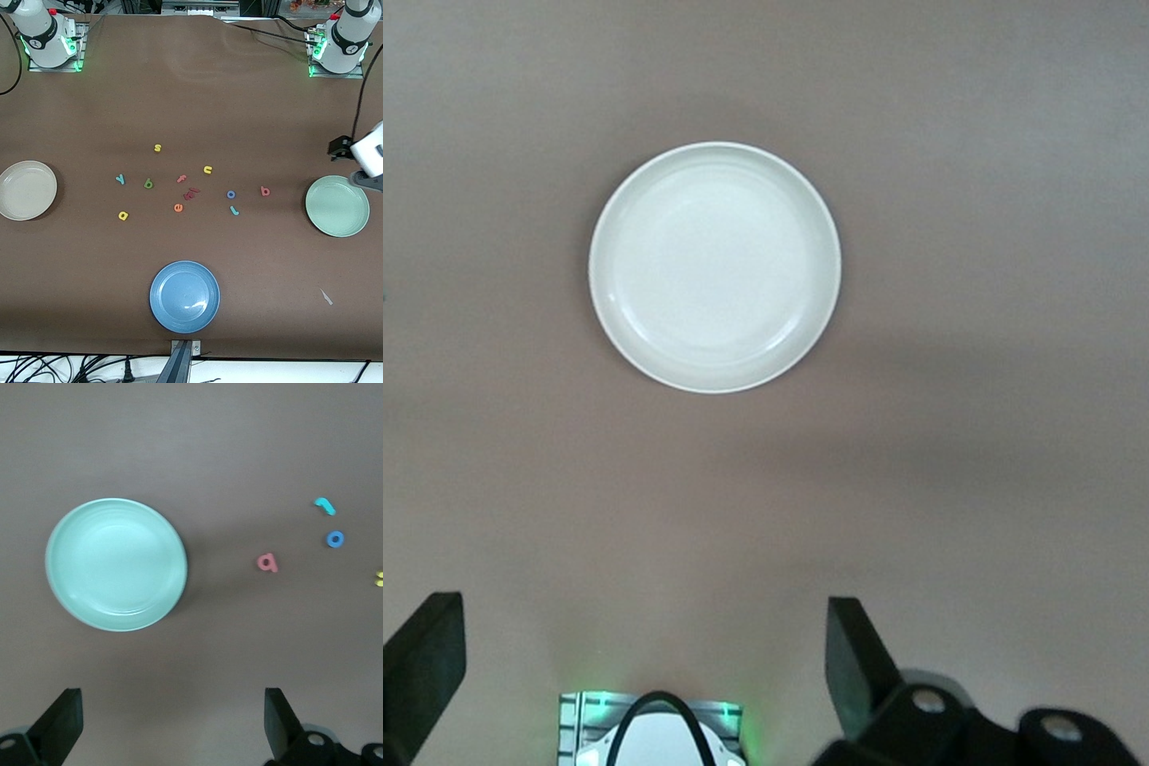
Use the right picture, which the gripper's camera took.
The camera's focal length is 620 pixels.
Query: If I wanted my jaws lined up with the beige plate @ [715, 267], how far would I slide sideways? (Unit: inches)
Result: Should be 1.3 in to the right.
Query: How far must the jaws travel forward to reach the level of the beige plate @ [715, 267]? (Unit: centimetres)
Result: Roughly 35.8 cm ahead of the tips.
